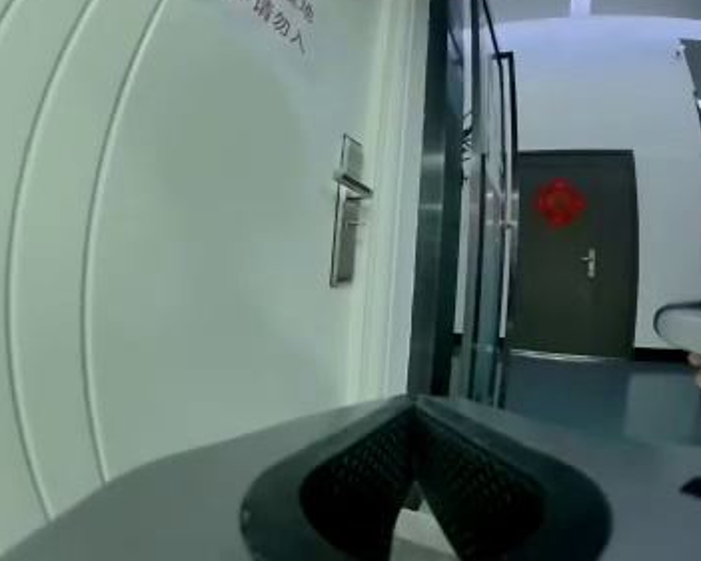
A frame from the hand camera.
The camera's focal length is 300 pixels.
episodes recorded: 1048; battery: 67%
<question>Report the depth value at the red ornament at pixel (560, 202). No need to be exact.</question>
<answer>9 feet</answer>
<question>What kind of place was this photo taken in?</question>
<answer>It was taken indoors, by doorways in a building with white walls and a dark, shiny floor.</answer>
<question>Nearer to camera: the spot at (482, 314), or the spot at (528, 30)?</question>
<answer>the spot at (482, 314)</answer>
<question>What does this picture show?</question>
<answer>A wide-angle view over a dark gripper shows a pale door with a metal handle close on the left, a glass door standing beside it, and a dark door with a red decoration farther back.</answer>
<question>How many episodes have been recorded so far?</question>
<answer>1048 episodes</answer>
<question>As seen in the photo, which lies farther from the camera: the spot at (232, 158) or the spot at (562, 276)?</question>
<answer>the spot at (562, 276)</answer>
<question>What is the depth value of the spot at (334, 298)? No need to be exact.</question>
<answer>2 feet</answer>
